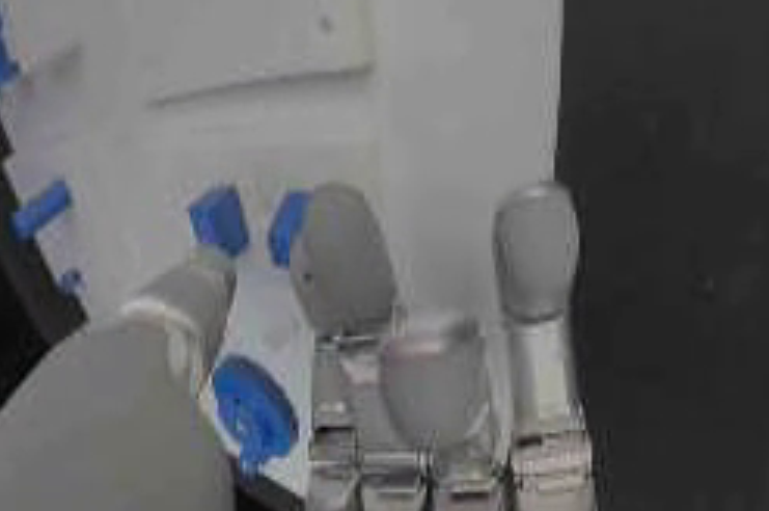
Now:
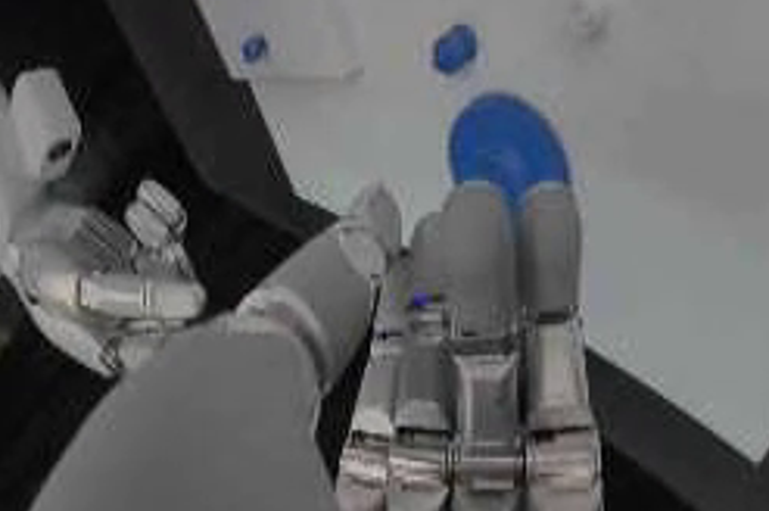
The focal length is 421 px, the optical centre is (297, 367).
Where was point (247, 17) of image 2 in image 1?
[65, 259]
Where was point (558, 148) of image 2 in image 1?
[285, 404]
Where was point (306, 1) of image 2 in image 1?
[104, 267]
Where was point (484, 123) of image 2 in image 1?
[230, 386]
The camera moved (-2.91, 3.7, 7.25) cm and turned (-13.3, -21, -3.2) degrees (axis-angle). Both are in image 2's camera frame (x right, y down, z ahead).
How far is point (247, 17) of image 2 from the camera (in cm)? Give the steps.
In image 1: (65, 259)
Lens distortion: too large to triangulate
Depth by eye ≈ 23.8 cm
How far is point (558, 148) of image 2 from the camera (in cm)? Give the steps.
In image 1: (285, 404)
Lens distortion: too large to triangulate
Depth by eye ≈ 14.4 cm
